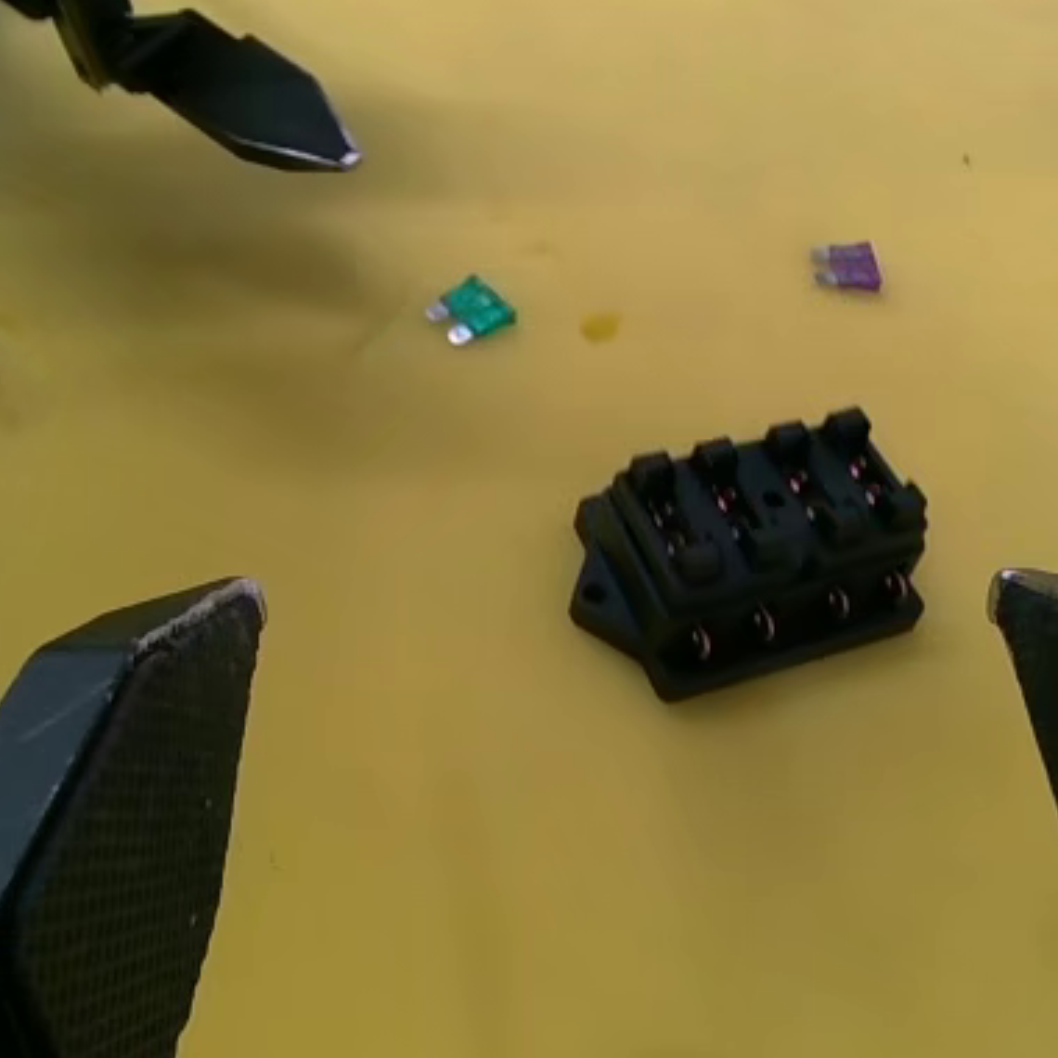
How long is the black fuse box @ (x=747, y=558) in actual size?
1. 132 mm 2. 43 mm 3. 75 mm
3

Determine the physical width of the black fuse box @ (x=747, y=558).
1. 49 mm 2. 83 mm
1

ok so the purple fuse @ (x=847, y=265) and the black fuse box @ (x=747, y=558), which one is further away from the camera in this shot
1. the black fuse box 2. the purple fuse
2

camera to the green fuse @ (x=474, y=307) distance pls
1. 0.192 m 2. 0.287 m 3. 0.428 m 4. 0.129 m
2

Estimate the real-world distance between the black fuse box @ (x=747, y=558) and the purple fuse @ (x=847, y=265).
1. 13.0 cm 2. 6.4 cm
1

